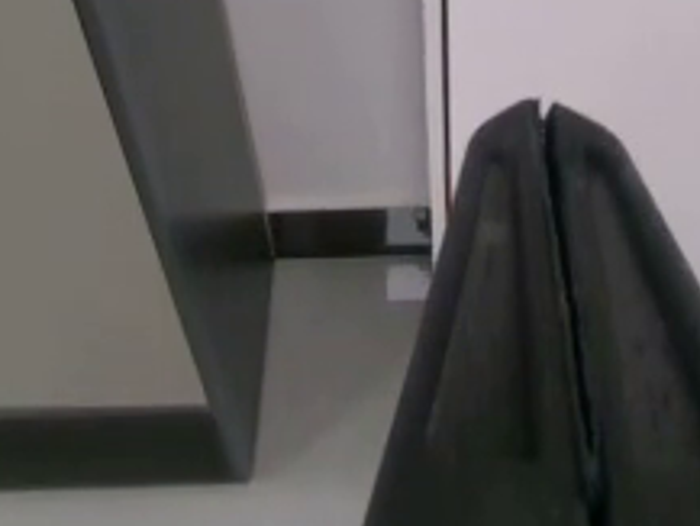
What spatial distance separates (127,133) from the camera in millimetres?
627

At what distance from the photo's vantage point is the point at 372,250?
1142mm

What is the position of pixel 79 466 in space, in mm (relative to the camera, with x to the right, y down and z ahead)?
(-238, 179, 987)

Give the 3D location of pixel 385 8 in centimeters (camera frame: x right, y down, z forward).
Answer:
(3.1, -21.8, 89.8)

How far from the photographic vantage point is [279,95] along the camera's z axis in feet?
3.229

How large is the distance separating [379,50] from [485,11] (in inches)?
15.64

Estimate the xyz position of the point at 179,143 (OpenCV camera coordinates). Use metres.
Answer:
(-0.115, -0.082, 0.737)

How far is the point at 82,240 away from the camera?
708mm

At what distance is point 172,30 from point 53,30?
162mm

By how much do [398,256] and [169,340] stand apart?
0.390 meters

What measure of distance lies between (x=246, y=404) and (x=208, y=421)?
0.077m

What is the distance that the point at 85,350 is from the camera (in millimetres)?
816

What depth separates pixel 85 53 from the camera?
57.4 cm

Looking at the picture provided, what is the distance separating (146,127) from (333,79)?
1.132 ft

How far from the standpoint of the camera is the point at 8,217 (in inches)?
27.22

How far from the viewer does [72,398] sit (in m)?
0.876

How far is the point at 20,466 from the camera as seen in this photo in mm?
991
